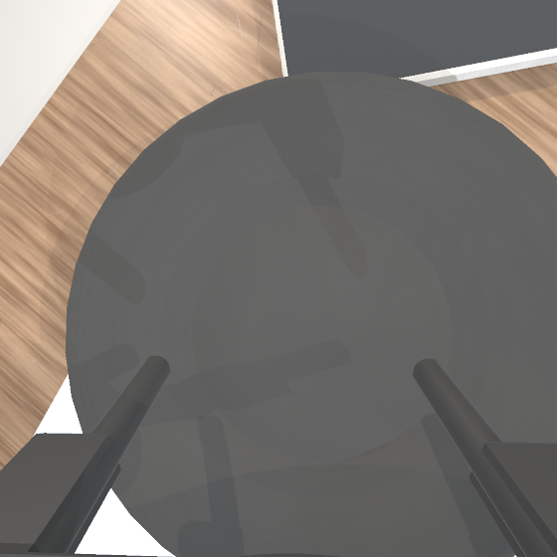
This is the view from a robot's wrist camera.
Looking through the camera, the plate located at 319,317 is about 12 cm away.
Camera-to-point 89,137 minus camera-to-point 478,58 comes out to 2 cm.
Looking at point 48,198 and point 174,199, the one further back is point 48,198.
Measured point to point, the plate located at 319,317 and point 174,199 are 9 cm apart.
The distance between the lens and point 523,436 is 10 cm.
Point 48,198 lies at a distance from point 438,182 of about 19 cm.
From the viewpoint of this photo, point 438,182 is 11 cm away.
